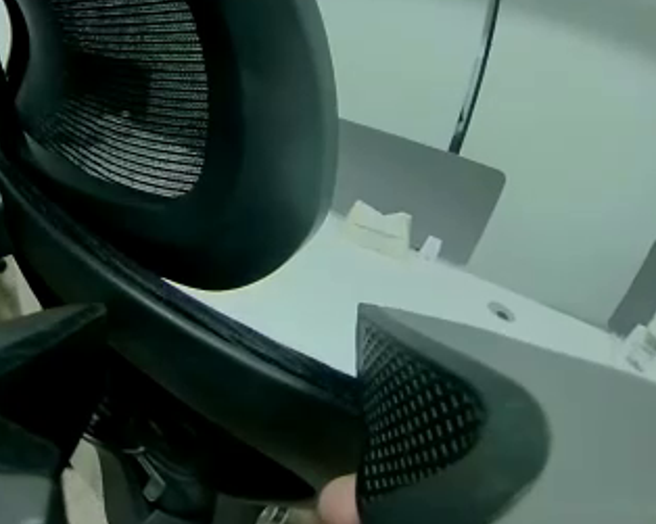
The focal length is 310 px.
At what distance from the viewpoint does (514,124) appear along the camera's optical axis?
2.749 ft

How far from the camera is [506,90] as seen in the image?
0.805 m

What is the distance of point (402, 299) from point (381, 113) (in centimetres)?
62.2

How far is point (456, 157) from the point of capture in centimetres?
66.2

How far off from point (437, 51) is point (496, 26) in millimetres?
187

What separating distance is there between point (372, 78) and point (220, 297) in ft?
2.712

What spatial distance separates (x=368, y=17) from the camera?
820mm

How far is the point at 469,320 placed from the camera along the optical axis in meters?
0.620

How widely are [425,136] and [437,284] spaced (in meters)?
0.489

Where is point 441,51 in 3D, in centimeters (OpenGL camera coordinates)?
(37.4, 58.2, -81.0)

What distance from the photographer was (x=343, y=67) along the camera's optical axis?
3.005ft

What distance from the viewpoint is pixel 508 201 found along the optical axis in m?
0.931

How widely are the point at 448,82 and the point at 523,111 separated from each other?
0.232 meters

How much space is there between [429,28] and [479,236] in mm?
615

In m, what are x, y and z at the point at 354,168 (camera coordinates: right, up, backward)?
(0.067, 0.215, -0.737)

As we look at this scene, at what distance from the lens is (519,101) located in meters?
0.807

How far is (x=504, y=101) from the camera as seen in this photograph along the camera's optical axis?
81.9 centimetres

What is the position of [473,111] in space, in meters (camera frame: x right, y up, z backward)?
(0.446, 0.403, -0.861)
